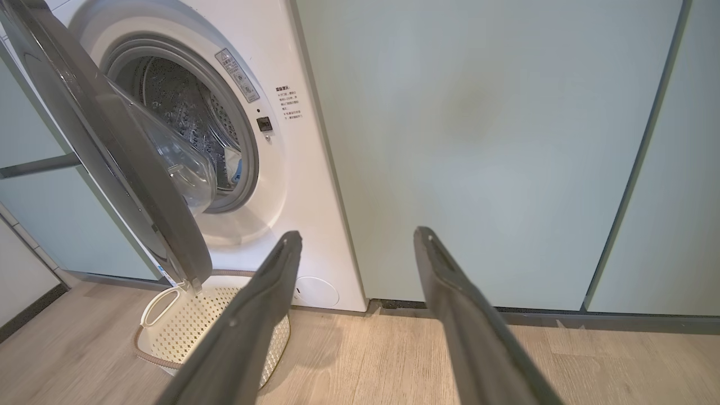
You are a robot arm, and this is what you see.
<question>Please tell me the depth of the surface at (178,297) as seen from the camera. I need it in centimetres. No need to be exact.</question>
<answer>63 centimetres or so.</answer>
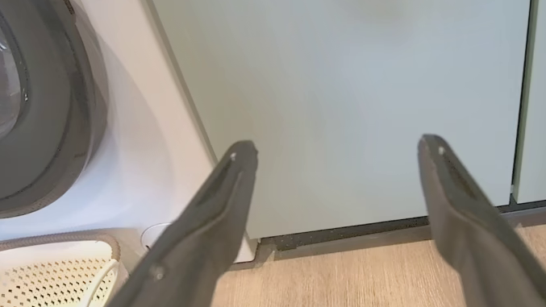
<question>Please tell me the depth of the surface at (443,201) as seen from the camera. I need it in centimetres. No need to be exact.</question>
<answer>8 centimetres or so.</answer>
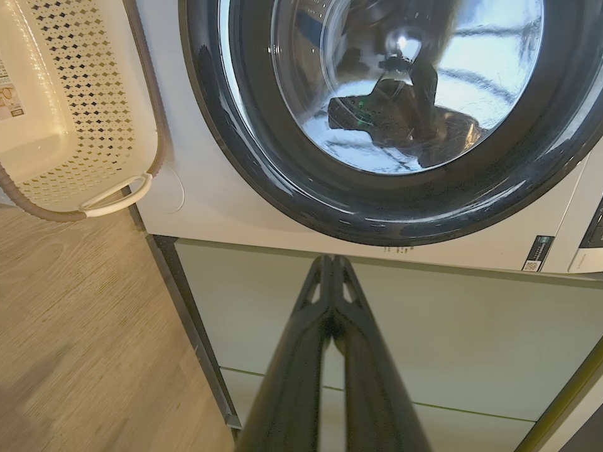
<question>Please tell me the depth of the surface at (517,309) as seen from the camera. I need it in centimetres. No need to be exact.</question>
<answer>45 centimetres or so.</answer>
